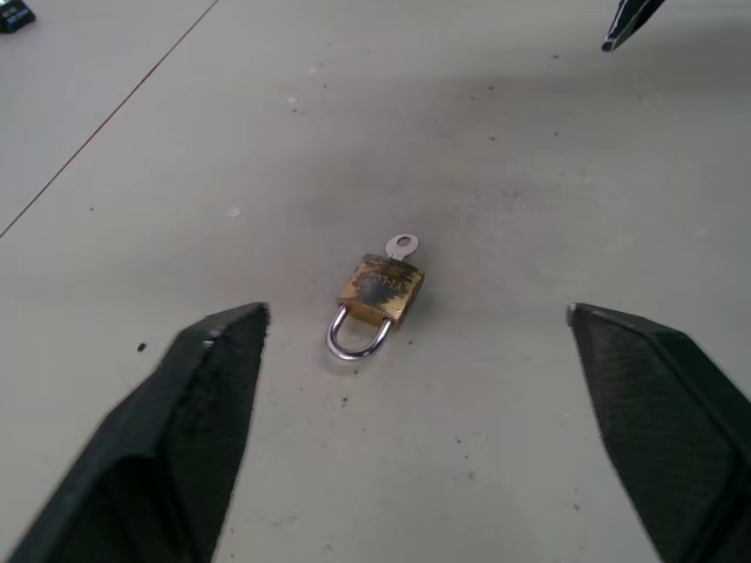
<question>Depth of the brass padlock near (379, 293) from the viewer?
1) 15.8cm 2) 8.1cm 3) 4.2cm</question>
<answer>1) 15.8cm</answer>
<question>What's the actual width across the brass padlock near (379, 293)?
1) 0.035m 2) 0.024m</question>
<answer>2) 0.024m</answer>
